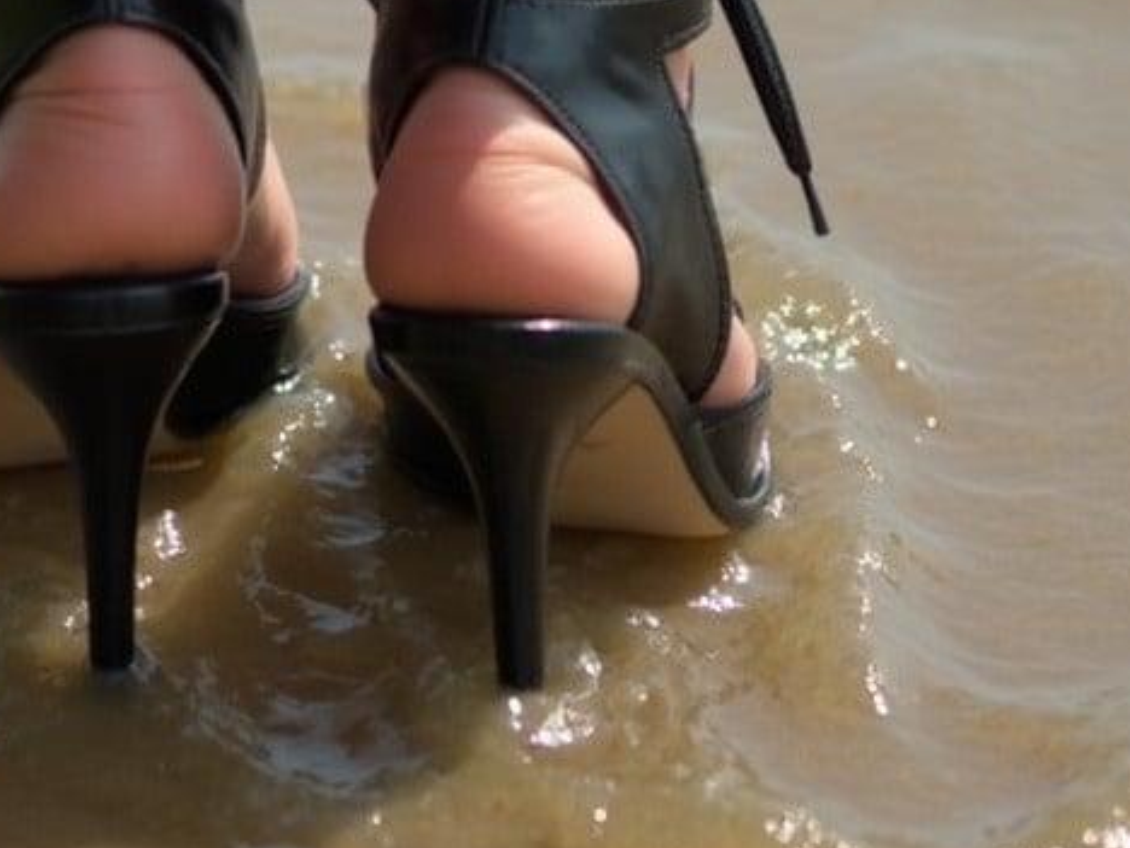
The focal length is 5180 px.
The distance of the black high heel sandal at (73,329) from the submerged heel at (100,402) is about 19 millimeters.
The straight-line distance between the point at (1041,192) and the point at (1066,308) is 66 millimeters.
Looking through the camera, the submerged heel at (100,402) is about 1127 millimeters away.
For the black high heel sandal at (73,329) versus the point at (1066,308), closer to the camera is the black high heel sandal at (73,329).
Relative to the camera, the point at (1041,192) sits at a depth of 1396 millimeters.
